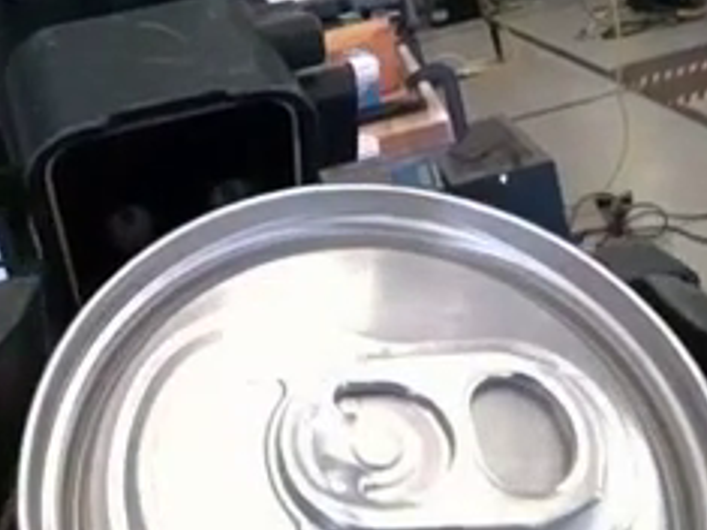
Q1. Report the depth value at the spot at x=452, y=281. Give it in m. Round it.
A1. 0.1

Q2. What is the true 3D distance from the spot at x=203, y=389 to the spot at x=687, y=25, in m? Round it.
A2. 5.8

Q3. the spot at x=687, y=25 or the spot at x=615, y=197 nearer to camera
A3. spot at x=615, y=197

